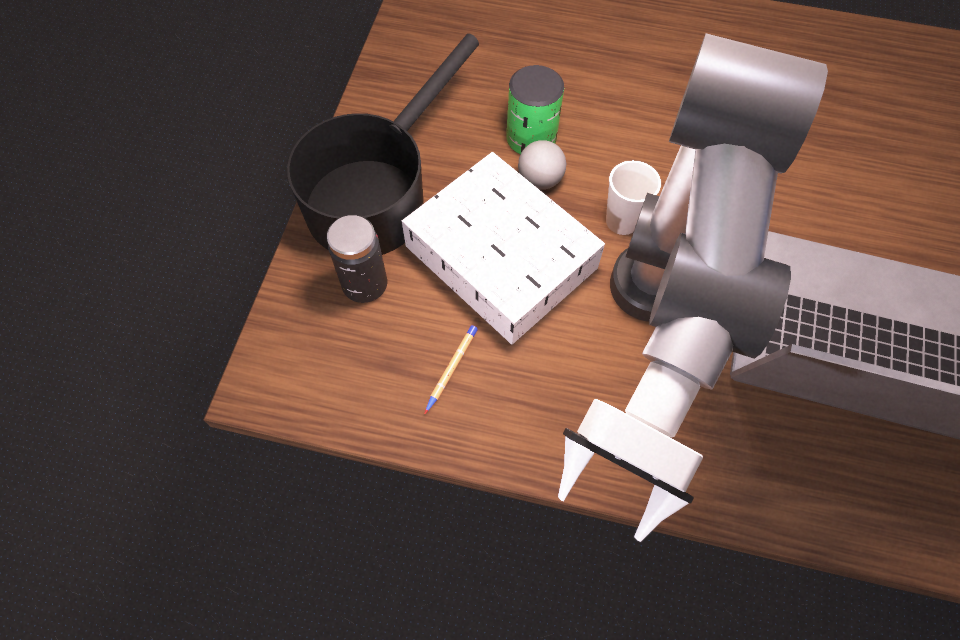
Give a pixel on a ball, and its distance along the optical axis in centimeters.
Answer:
(542, 164), 95.1 centimeters

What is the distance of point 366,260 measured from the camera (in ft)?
2.737

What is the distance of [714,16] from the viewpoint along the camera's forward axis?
3.821ft

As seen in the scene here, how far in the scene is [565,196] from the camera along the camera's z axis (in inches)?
39.42

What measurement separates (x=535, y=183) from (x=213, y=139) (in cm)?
158.8

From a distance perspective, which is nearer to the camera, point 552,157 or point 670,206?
point 670,206

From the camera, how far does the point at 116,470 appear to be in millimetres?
1748

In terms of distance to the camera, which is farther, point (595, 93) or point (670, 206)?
point (595, 93)

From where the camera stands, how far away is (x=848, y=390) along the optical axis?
29.83 inches

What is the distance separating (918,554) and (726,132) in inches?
22.68

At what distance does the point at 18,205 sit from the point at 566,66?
1.799m

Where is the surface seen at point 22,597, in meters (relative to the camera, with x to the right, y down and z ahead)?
(-1.042, 0.632, 1.616)

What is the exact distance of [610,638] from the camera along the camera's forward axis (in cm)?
158.4

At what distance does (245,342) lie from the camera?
2.945 ft

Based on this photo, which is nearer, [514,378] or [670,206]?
[670,206]

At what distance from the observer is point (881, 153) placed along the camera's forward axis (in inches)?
40.88

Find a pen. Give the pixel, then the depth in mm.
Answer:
(451, 367), 872 mm

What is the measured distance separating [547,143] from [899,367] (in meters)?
0.526

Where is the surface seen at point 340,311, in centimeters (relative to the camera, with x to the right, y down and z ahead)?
(-18.0, -1.1, 91.8)
